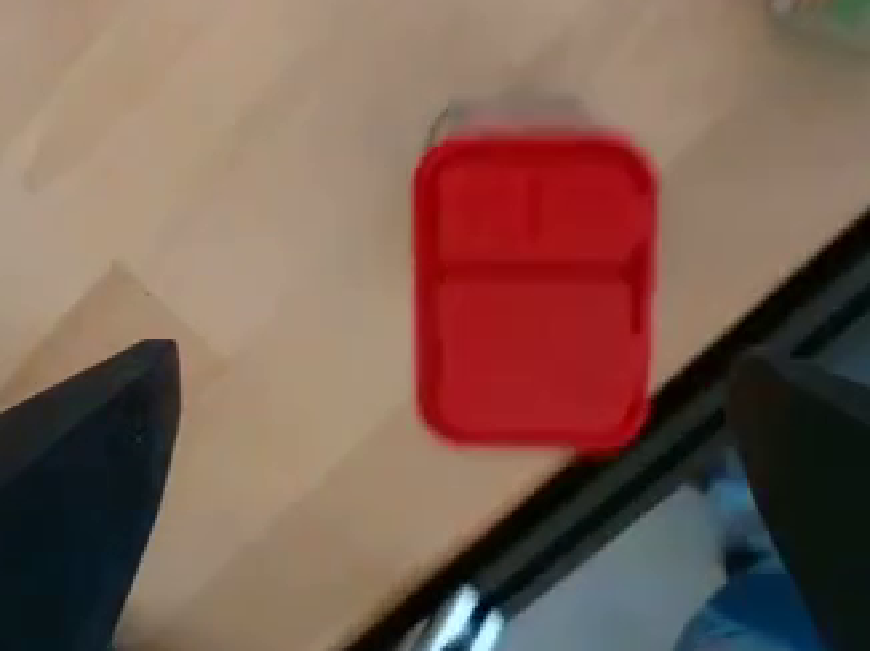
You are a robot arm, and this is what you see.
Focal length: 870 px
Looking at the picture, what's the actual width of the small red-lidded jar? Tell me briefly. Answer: The breadth of the small red-lidded jar is about 1.8 in.
